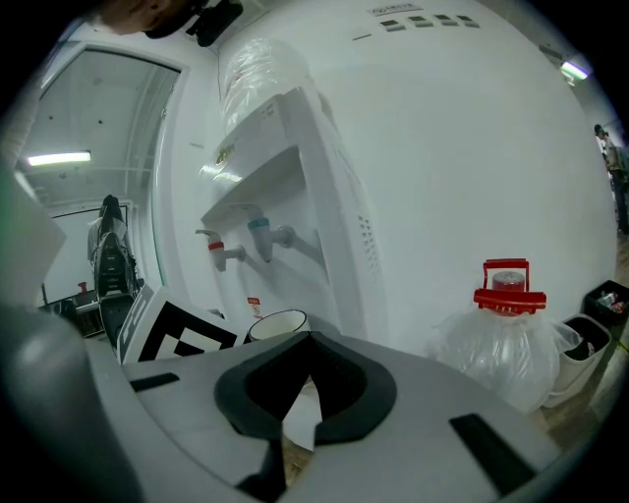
Q: i need the depth for the surface at column 279, row 324
A: about 19.6 centimeters
Q: What's the camera depth reading for the cup at pixel column 276, row 325?
A: about 19.6 centimeters
Q: Say the depth of the surface at column 399, row 139.
A: about 29.9 centimeters
Q: How far away from the viewer does the surface at column 301, row 153 sit?
A: about 14.0 centimeters
Q: From where the camera is, is the surface at column 411, row 328 the more distant one compared to the surface at column 217, row 150? Answer yes or no.
A: yes
Q: Which is the closer of the two, the surface at column 375, row 120 or the surface at column 247, row 155?
A: the surface at column 247, row 155
